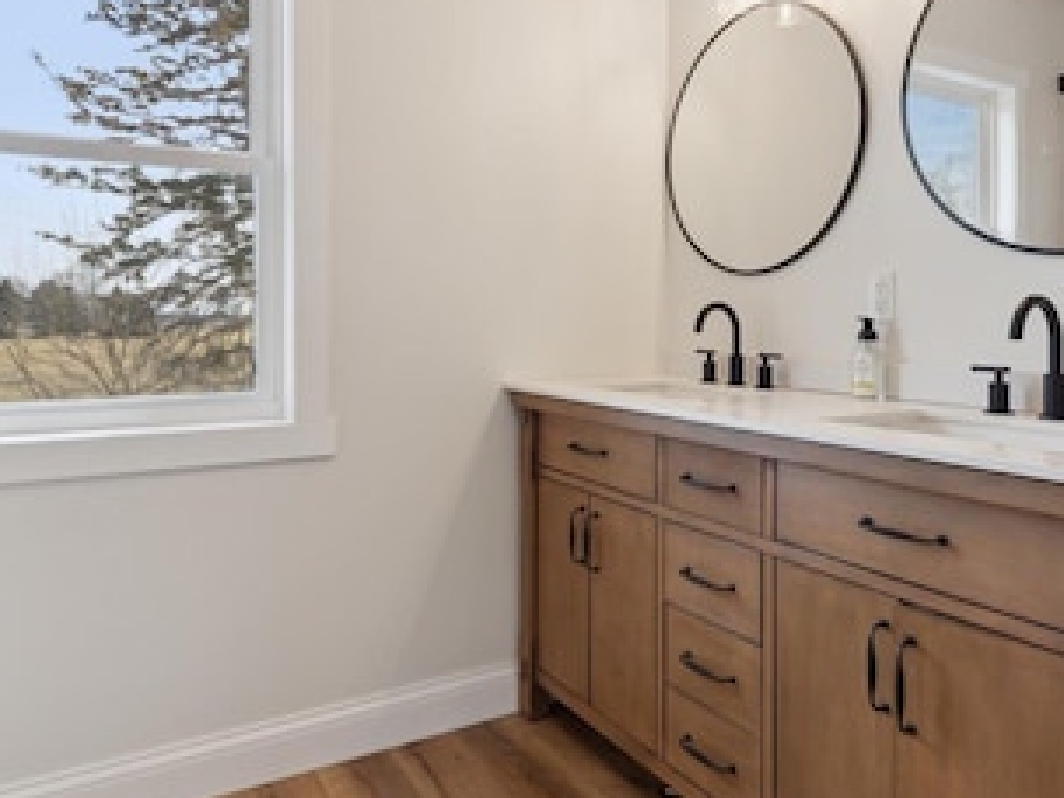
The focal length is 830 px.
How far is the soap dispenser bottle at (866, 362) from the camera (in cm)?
201.2
